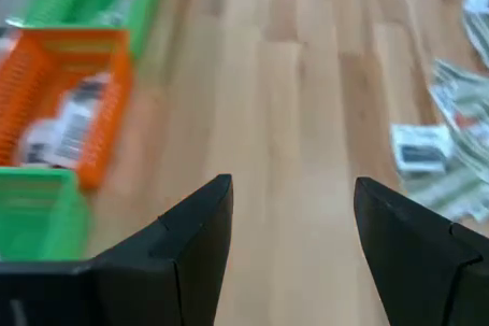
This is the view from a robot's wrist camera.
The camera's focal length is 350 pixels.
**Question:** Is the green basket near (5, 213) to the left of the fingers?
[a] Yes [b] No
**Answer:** a

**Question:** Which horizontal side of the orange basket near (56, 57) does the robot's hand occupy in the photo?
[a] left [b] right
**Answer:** b

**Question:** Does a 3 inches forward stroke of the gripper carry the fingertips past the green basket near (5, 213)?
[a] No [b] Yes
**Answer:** a

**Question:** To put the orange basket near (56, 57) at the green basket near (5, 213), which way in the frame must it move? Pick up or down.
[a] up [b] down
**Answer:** b

